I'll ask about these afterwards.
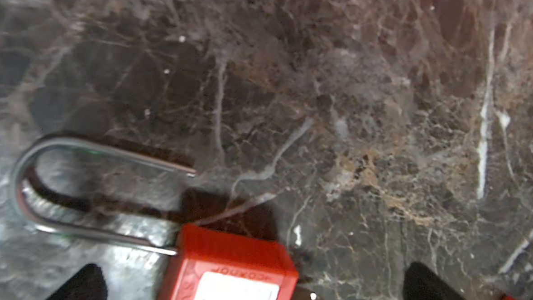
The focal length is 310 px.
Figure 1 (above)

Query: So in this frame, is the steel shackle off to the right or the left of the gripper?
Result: left
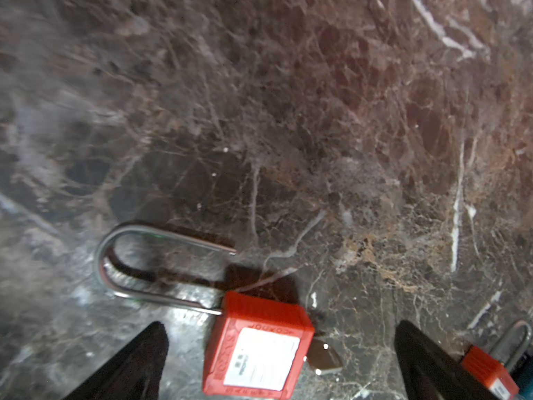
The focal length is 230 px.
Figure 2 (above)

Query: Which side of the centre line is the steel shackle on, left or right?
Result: left
